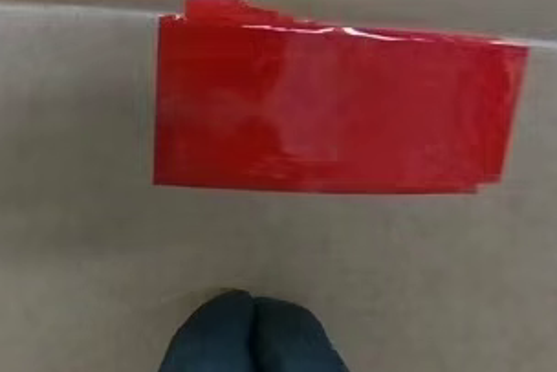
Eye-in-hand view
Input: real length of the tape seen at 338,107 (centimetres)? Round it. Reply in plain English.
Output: I'd say 5 centimeters.
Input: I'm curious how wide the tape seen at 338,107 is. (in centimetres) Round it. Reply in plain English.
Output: roughly 2 centimeters
